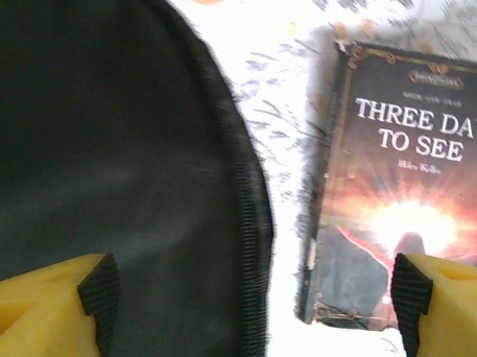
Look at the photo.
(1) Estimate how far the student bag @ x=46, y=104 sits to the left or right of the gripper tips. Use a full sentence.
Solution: I need to move sideways to line up with the student bag @ x=46, y=104, and the move is 9.3 cm left.
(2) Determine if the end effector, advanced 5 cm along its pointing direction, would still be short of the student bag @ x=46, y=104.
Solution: yes
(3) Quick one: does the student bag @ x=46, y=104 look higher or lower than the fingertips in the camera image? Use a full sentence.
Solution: The student bag @ x=46, y=104 is higher in the camera image.
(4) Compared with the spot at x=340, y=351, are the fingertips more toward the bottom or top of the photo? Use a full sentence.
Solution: The fingertips are nearer the top of the photo than the spot at x=340, y=351.
